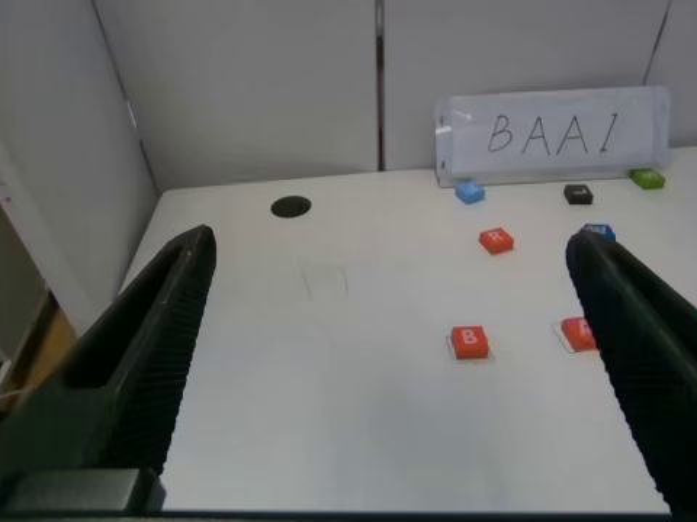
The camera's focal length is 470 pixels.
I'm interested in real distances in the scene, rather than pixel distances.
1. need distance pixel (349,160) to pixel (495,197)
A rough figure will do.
About 23cm.
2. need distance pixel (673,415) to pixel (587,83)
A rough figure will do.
About 74cm.
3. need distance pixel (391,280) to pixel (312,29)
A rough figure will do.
About 35cm.
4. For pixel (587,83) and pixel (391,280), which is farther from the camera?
pixel (587,83)
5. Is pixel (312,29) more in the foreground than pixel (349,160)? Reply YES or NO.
YES.
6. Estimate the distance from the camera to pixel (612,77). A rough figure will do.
69cm.
